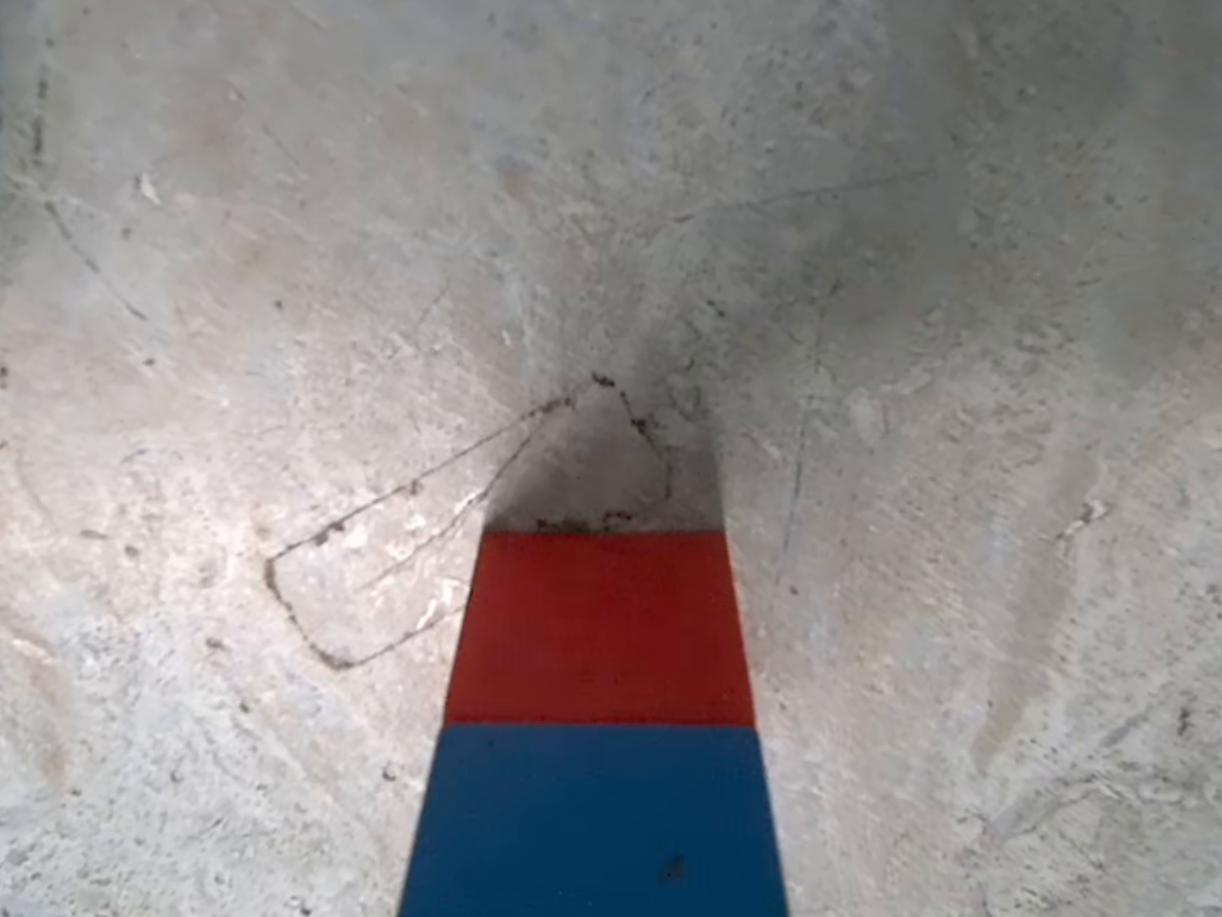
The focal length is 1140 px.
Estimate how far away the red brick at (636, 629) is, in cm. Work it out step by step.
True size ~ 3.1 cm
Opposite edges: (462, 628), (741, 630)
Apparent size = sqrt((741 - 462)**2 + (630 - 628)**2) = 279 px
Depth = focal length * true size / apparent size = 1140 * 3.1 / 279 = 12.7 cm
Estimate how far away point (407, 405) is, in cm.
14.3
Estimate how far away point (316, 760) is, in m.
0.161
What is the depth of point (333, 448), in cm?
14.5
